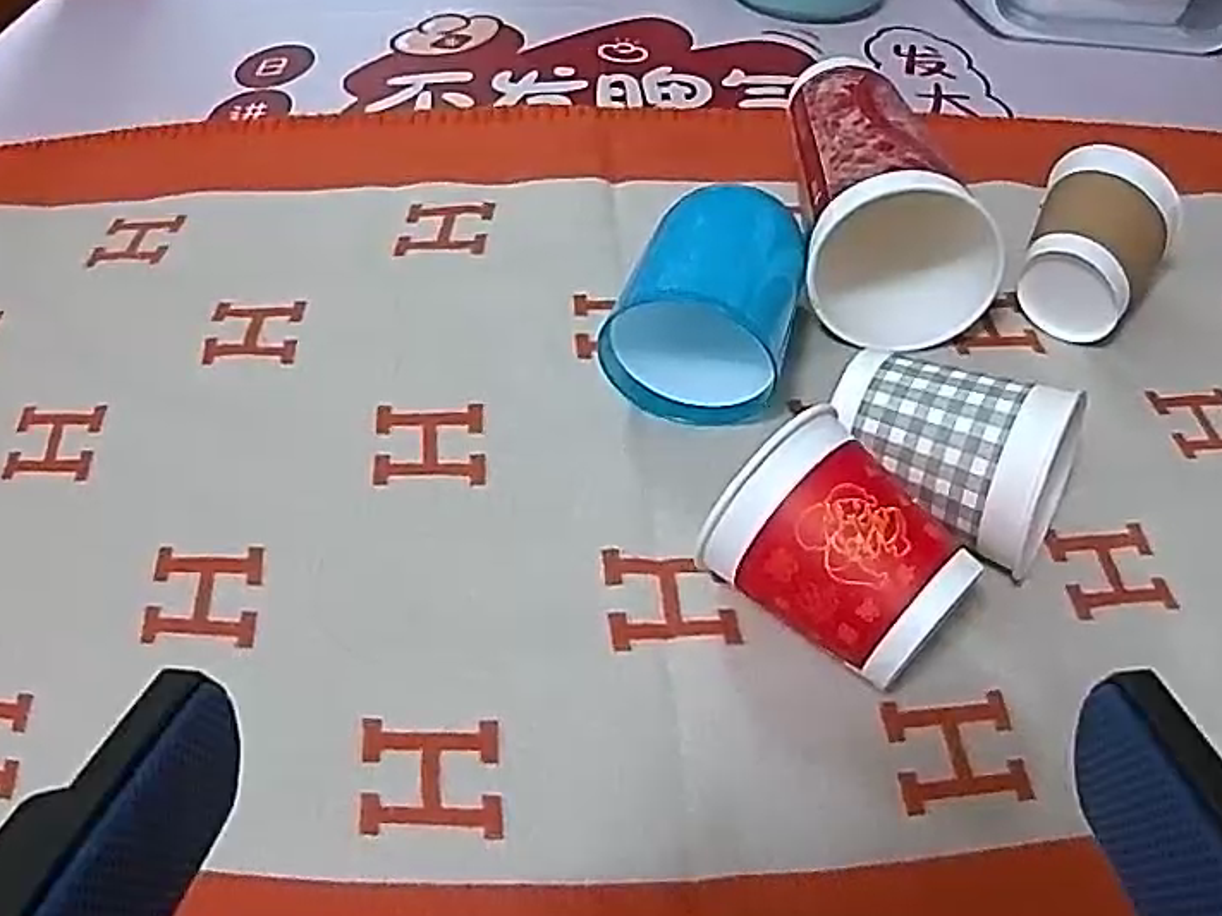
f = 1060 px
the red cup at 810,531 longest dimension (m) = 0.083
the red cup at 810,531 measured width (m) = 0.059
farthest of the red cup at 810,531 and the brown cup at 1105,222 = brown cup
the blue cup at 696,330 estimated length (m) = 0.113
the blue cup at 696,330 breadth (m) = 0.070
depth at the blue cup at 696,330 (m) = 0.433
